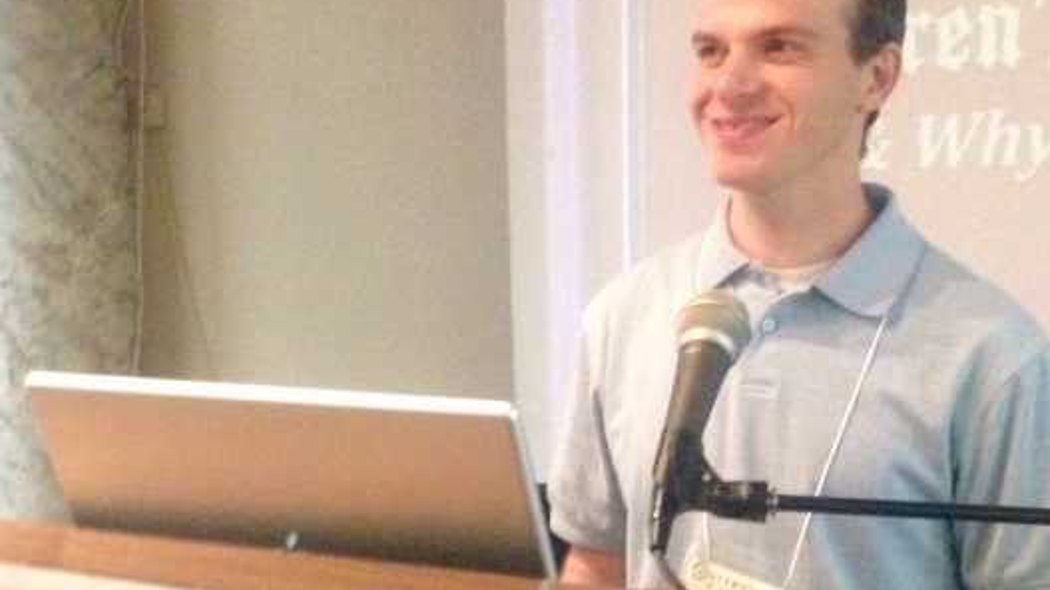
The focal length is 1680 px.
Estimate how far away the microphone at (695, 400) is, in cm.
104.9
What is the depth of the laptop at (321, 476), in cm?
93.7
